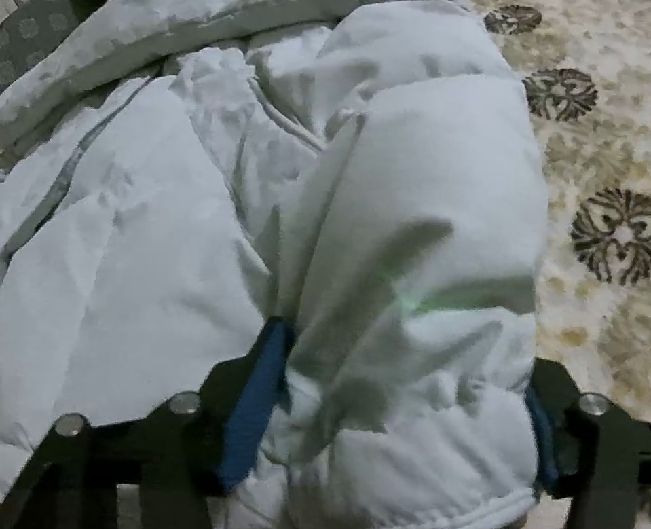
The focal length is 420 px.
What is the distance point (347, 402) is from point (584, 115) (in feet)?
0.615

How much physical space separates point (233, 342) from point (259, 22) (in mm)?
246

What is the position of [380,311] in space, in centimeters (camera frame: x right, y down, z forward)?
(1.2, 1.0, 9.2)

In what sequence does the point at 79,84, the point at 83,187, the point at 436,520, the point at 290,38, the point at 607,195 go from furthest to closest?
the point at 79,84
the point at 290,38
the point at 83,187
the point at 607,195
the point at 436,520

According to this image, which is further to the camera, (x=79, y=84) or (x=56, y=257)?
(x=79, y=84)

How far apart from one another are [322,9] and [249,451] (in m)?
0.278

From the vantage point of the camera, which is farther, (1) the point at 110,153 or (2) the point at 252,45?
(2) the point at 252,45

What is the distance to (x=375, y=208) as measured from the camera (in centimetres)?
10.0

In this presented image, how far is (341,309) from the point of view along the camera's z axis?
101 millimetres

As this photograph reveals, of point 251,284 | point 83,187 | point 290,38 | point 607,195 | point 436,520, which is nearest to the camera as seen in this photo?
point 436,520

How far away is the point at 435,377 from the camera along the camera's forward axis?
82 millimetres

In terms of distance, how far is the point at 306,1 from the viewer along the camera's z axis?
252mm

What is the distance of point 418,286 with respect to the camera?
88 millimetres

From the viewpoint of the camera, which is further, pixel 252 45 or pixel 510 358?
pixel 252 45

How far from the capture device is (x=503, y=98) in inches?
4.68

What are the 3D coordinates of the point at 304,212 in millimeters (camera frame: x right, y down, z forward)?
(-6, -15, 125)

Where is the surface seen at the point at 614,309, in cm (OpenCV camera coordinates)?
(10.3, 2.0, 12.5)

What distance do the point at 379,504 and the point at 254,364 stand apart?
0.044 m

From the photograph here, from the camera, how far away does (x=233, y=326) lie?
4.68 inches

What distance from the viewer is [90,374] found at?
11.2cm

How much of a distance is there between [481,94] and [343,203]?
58 millimetres

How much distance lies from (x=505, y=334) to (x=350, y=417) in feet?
0.129

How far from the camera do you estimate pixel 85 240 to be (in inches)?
5.72
